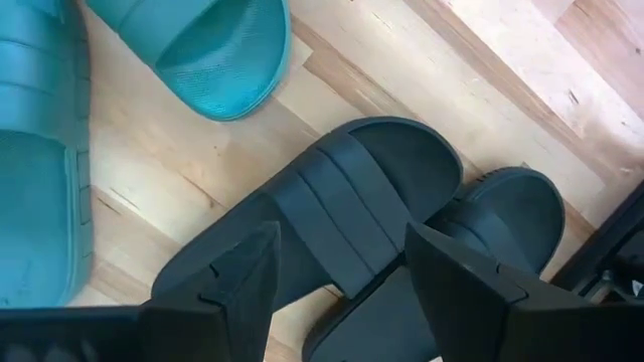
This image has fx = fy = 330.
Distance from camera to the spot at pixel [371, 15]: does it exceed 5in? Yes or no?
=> yes
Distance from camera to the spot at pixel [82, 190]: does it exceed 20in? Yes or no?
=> no
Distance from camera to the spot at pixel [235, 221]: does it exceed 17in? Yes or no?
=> no
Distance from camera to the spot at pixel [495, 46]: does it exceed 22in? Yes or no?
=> no
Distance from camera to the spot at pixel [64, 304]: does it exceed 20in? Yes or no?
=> no
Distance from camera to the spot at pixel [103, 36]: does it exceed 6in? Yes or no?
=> yes
